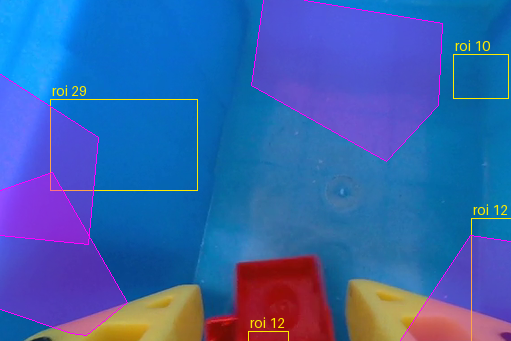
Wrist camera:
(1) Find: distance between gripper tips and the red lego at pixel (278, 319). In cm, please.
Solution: 3.6
